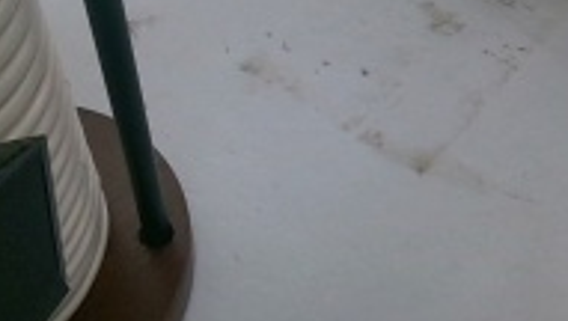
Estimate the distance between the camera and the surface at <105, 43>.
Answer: Roughly 11.8cm
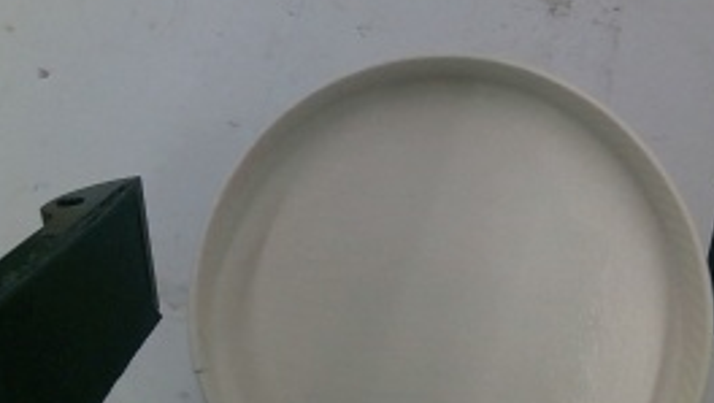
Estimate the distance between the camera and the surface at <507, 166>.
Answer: Roughly 6.9cm
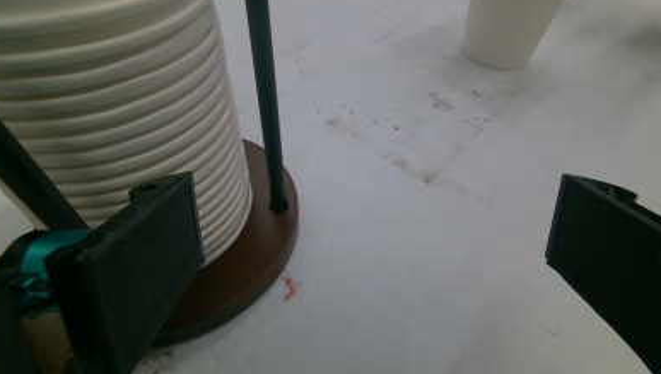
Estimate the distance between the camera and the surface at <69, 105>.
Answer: Roughly 8.2cm
